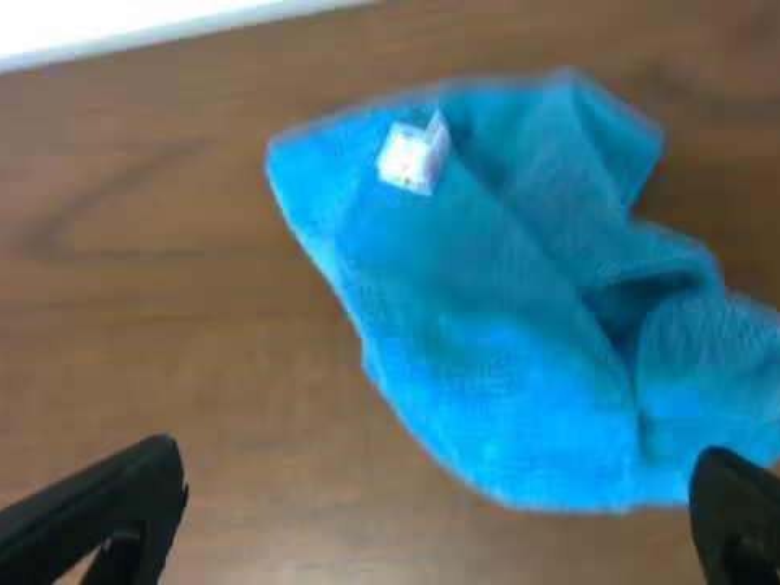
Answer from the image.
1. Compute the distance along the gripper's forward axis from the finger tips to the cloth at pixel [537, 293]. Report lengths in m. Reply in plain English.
The approach depth from the fingertips to the cloth at pixel [537, 293] is about 0.090 metres.
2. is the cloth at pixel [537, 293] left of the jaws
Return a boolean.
false
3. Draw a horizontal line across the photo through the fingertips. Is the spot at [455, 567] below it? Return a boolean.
True.
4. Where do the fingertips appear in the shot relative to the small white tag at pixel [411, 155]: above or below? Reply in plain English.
The fingertips appear below the small white tag at pixel [411, 155] in the shot.
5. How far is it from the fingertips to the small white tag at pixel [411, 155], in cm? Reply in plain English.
The small white tag at pixel [411, 155] is located 13.7 centimetres from the end effector's fingertips.
